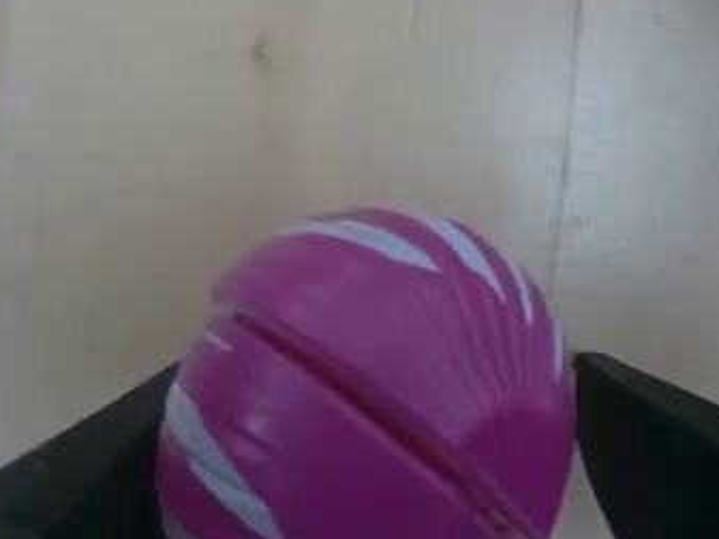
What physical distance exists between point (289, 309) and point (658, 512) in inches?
2.05

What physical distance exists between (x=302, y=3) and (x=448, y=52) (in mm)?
23

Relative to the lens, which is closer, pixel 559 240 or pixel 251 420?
pixel 251 420

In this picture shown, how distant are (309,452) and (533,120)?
0.066 meters

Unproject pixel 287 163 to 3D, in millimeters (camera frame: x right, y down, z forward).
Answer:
(-11, -16, 107)

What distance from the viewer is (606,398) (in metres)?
0.096

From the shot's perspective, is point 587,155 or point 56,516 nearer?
point 56,516

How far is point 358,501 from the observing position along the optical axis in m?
0.066

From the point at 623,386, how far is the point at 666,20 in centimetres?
5.6

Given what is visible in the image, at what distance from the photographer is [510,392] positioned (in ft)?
0.237

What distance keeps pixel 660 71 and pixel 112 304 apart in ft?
0.300

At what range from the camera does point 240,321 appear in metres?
0.070

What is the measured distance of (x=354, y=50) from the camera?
0.348 feet

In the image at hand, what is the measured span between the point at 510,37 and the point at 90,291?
0.076 metres

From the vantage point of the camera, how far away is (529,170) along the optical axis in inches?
4.24

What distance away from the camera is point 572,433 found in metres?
0.080

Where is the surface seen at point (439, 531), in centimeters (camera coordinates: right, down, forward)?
(0.8, 2.6, 6.8)

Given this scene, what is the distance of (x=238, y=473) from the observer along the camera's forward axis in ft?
0.213

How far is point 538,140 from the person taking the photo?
10.8 cm

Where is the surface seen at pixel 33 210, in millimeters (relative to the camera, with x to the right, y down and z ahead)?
(-51, -9, 106)
